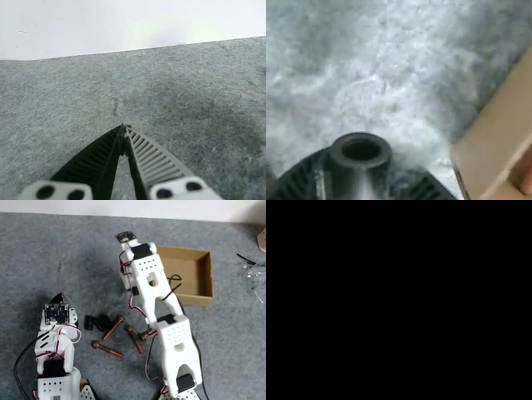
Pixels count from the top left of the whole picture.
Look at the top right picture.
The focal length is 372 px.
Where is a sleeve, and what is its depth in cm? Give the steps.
Location: (357, 194)
Opposite edges: (327, 190), (388, 194)
Apparent span = sqrt((388 - 327)^2 + (194 - 190)^2) = 61 px
Actual span: about 1.9 cm
Distance from the camera = focal length * actual span / apparent span = 372 * 1.9 / 61 = 11.6 cm
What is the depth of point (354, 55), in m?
0.172
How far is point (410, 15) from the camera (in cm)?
16.6
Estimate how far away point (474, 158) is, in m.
0.162
